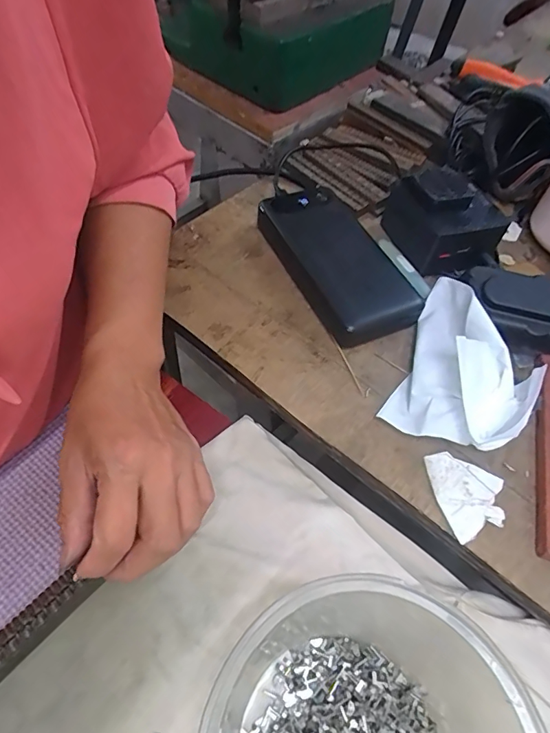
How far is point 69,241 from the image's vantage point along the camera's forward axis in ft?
0.756

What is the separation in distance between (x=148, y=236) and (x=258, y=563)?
0.740 ft

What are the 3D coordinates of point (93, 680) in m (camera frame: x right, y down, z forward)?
(-0.094, 0.163, 0.238)

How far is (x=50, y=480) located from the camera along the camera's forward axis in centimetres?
29.8

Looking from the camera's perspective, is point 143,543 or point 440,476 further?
point 440,476

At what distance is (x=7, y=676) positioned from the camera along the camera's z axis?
23.6cm

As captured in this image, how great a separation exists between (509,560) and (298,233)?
0.894 feet

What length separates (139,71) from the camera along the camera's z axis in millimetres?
244

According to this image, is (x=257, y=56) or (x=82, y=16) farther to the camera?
(x=257, y=56)

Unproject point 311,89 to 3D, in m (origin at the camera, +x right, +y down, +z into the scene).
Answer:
(0.049, -0.377, 0.623)

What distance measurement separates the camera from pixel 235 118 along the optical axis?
0.584m

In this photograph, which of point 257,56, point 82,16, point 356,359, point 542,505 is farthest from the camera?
point 257,56

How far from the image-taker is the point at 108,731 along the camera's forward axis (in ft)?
0.746

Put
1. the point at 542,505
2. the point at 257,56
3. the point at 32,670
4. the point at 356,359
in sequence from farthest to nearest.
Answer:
the point at 257,56
the point at 356,359
the point at 542,505
the point at 32,670

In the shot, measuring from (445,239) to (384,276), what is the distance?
0.059m

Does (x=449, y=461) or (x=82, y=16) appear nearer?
(x=82, y=16)

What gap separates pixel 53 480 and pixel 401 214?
13.56 inches

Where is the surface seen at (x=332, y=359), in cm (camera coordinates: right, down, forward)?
(4.2, -0.5, 33.7)

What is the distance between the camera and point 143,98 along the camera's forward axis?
260mm

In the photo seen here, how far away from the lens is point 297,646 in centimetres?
26.0

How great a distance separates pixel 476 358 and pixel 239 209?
25.0cm

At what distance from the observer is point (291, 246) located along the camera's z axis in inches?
14.52

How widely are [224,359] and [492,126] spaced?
350 millimetres
